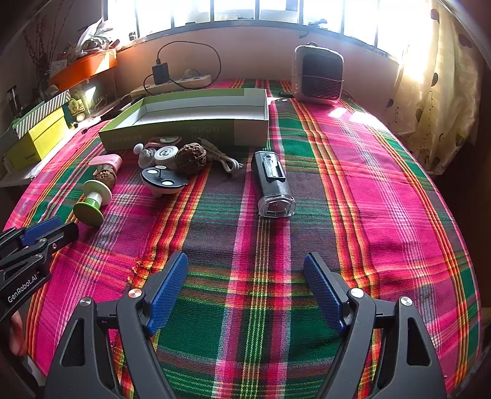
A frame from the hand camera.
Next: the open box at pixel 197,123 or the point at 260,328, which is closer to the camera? The point at 260,328.
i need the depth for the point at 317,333 0.087 meters.
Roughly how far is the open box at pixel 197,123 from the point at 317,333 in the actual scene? 0.221 meters.
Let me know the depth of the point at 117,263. 0.116 meters.
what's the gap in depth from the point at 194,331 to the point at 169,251 0.036 meters.
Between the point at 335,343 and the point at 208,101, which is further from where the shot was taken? The point at 208,101.
